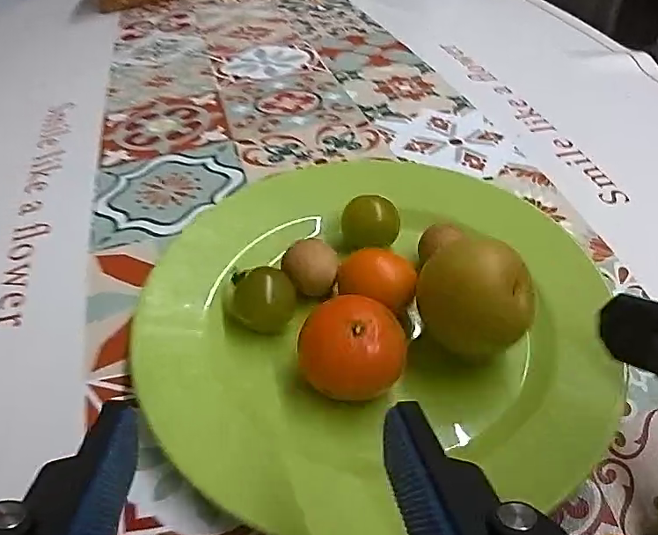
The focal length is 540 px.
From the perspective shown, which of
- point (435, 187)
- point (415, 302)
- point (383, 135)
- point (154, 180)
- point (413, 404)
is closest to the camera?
point (413, 404)

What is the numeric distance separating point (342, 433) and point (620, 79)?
475 millimetres

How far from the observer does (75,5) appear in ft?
2.347

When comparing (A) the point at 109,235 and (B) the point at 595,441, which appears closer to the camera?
(B) the point at 595,441

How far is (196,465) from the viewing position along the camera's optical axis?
175 mm

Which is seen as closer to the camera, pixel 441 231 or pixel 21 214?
pixel 441 231

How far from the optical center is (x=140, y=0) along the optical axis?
2.151 feet

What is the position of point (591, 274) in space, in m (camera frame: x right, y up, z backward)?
(0.128, -0.003, -0.242)

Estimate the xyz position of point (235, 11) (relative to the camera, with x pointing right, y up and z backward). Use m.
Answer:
(-0.107, 0.312, -0.600)

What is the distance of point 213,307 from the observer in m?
0.239

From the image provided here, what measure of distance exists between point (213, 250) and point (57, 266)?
9.9 centimetres

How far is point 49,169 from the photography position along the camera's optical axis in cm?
35.5

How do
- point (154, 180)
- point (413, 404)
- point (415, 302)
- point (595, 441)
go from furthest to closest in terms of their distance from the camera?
point (154, 180) → point (415, 302) → point (595, 441) → point (413, 404)

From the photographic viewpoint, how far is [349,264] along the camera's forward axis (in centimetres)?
23.2

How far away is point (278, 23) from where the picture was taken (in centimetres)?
56.1

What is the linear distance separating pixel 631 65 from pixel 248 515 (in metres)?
0.580

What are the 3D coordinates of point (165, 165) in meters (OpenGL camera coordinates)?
(-0.109, 0.069, -0.349)

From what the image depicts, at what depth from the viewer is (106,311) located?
0.254 meters

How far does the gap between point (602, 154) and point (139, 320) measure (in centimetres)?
33.6

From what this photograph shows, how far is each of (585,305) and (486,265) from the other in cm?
7.1

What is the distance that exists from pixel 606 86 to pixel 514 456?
0.417 metres

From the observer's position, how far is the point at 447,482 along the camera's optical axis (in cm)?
9.2
